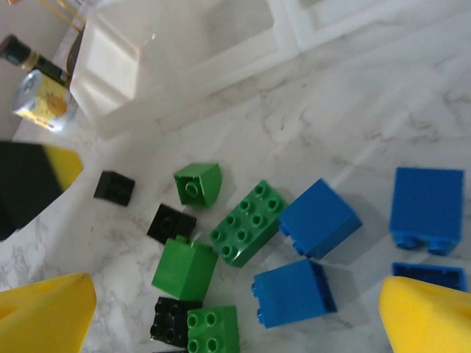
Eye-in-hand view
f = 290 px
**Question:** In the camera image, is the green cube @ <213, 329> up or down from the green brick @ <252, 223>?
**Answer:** Down.

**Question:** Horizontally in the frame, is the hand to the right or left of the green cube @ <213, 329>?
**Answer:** Right.

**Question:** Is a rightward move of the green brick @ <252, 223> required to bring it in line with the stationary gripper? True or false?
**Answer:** False.

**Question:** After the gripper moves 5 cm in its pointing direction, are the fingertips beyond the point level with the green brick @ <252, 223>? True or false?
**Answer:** False.

